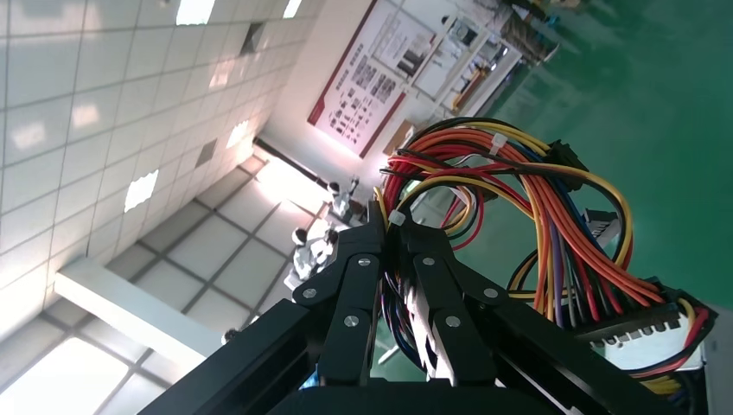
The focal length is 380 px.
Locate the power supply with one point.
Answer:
(553,217)

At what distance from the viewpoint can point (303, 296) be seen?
105 mm
